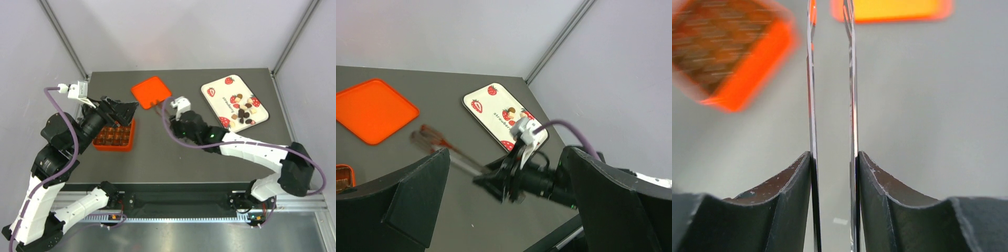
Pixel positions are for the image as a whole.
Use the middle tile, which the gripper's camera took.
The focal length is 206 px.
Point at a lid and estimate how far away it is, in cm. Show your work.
Location: (373, 109)
Opposite edges: (345, 89), (397, 130)
Apparent size = √((397 - 345)² + (130 - 89)²) = 66 px
Physical size ≈ 18.9 cm
Distance from the camera = focal length × physical size / apparent size = 206 × 18.9 / 66 = 59.0 cm
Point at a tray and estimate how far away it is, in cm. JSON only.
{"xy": [485, 107], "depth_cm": 83.0}
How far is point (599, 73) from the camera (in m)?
0.850
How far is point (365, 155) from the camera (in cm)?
51.3
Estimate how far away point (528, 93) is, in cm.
105.3
